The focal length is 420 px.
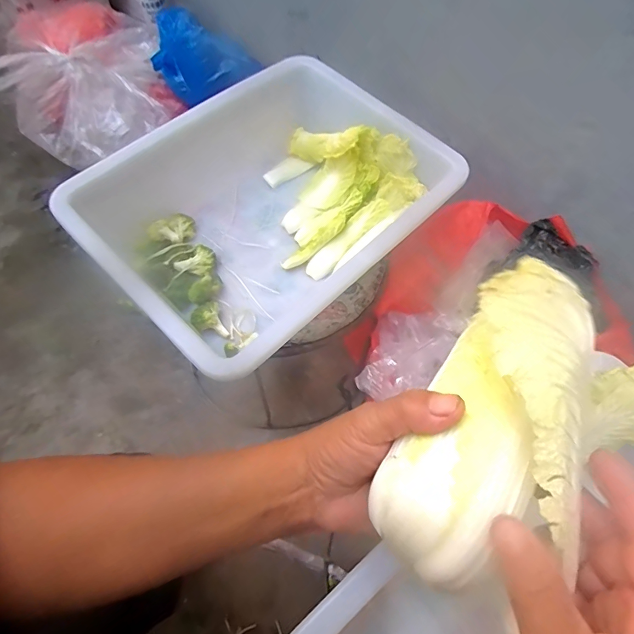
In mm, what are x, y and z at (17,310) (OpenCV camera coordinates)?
(-624, -13, 871)

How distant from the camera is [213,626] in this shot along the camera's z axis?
64.0 centimetres

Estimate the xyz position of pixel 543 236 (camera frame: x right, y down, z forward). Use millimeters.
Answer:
(299, -107, 551)

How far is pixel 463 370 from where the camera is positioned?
23.0 cm

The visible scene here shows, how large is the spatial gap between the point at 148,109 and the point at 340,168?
0.69 m

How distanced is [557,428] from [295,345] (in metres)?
0.35

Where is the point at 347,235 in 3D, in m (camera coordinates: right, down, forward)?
(0.041, -0.109, 0.557)

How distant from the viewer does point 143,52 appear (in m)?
1.07

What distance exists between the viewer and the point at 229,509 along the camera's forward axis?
252 millimetres

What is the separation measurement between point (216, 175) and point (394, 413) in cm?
49.4

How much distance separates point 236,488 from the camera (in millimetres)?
256

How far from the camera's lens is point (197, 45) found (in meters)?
0.95

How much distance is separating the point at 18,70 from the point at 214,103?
0.76 m

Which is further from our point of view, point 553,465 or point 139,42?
point 139,42

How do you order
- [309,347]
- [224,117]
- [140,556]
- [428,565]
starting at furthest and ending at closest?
1. [224,117]
2. [309,347]
3. [140,556]
4. [428,565]

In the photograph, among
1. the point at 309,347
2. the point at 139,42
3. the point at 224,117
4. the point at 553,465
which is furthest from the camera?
the point at 139,42

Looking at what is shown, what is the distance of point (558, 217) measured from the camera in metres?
0.54

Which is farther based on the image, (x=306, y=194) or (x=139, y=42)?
(x=139, y=42)

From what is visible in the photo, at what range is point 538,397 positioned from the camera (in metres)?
0.18

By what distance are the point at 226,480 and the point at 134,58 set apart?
118.4 cm

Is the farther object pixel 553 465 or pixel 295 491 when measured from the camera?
pixel 295 491

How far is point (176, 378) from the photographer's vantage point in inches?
31.89

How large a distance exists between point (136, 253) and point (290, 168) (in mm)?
263
